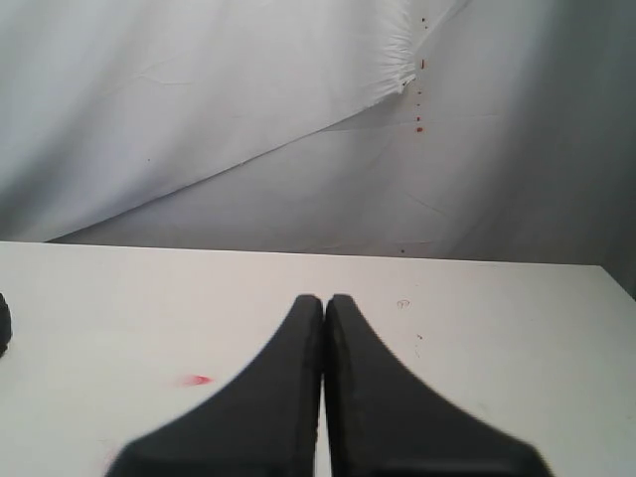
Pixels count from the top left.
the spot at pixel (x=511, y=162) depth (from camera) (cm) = 92.9
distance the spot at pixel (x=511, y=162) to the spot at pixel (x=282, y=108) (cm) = 44.3
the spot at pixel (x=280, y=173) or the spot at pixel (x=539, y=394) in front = spot at pixel (x=539, y=394)
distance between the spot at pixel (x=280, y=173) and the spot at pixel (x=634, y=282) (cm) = 74.8
